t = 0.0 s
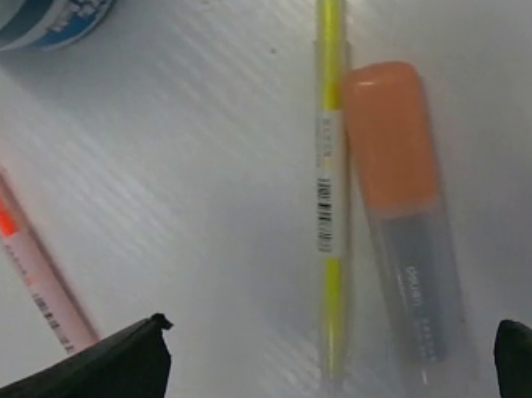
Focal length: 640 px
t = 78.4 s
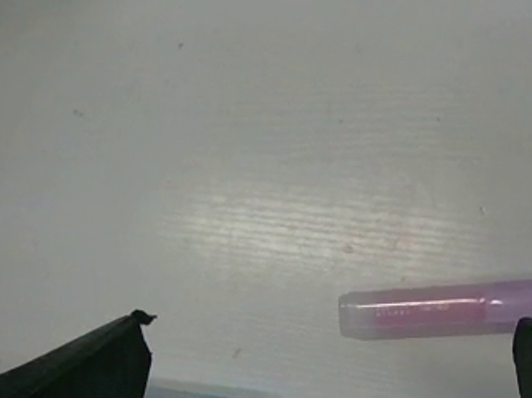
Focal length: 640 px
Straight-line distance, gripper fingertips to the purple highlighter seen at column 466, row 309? approx. 16.8 cm
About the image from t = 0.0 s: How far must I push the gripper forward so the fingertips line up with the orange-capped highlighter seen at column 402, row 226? approx. 5.6 cm
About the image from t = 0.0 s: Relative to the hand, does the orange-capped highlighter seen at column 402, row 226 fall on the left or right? right
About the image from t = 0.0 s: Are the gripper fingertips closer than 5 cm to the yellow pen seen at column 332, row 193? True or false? false
